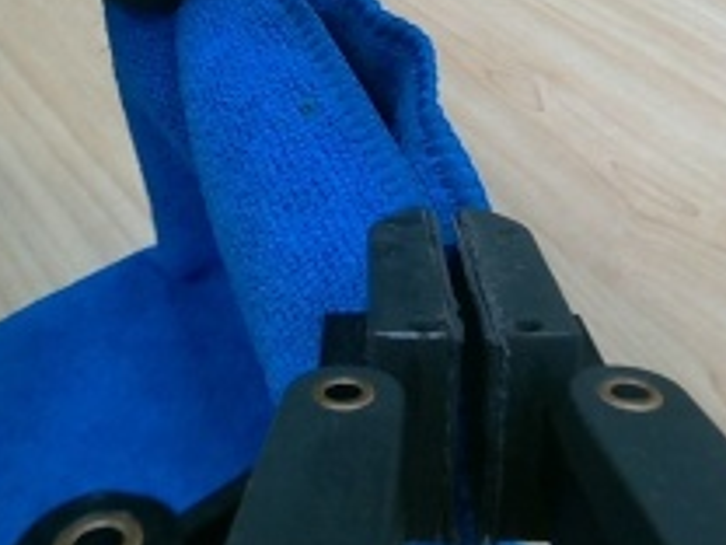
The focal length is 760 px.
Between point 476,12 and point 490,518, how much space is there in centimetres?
30.7

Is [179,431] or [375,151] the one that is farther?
[179,431]

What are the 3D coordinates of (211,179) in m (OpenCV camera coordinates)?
(-0.025, -0.016, 0.127)

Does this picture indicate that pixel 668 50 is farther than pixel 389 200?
Yes

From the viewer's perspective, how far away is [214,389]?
0.22 meters

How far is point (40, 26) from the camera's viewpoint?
342 millimetres

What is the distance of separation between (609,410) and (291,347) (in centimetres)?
5.2

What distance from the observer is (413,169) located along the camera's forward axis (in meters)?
0.12

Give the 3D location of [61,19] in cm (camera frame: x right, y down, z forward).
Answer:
(-13.9, -11.7, 34.4)

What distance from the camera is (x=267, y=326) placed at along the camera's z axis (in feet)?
0.37

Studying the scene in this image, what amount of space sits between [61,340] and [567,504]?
19.4cm

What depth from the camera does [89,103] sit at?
1.014 feet

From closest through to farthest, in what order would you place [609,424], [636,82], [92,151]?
[609,424]
[92,151]
[636,82]

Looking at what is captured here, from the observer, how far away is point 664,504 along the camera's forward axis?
0.05 meters

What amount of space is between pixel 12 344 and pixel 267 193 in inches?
5.88

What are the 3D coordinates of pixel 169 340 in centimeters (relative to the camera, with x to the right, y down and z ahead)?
(-5.8, 2.0, 23.2)

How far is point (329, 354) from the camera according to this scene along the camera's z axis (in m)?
0.08

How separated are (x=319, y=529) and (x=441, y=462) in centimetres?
2.5

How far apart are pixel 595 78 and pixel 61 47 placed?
9.20 inches

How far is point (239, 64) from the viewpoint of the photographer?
0.13 m

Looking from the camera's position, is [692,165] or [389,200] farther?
[692,165]

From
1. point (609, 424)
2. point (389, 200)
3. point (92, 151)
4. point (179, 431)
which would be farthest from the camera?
point (92, 151)

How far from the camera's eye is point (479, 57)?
0.33 m
